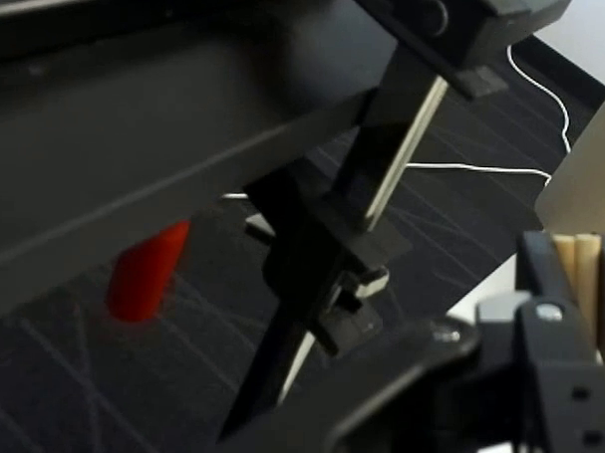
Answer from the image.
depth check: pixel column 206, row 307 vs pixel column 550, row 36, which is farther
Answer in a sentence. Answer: Seen from the camera, of pixel column 206, row 307 and pixel column 550, row 36 the further one is pixel column 550, row 36.
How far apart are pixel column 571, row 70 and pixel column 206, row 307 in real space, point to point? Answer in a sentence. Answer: Taking depth into account, pixel column 571, row 70 and pixel column 206, row 307 are 1.83 m apart.
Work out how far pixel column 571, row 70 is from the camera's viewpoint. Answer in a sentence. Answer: The distance from the camera to pixel column 571, row 70 is 2.58 m.
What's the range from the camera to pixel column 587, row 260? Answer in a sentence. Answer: The distance between the lens and pixel column 587, row 260 is 0.15 m.
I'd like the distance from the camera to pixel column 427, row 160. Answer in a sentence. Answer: Seen from the camera, pixel column 427, row 160 lies at a depth of 1.95 m.
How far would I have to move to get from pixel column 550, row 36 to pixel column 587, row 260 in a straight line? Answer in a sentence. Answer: The segment joining pixel column 550, row 36 and pixel column 587, row 260 has a length of 2.68 m.
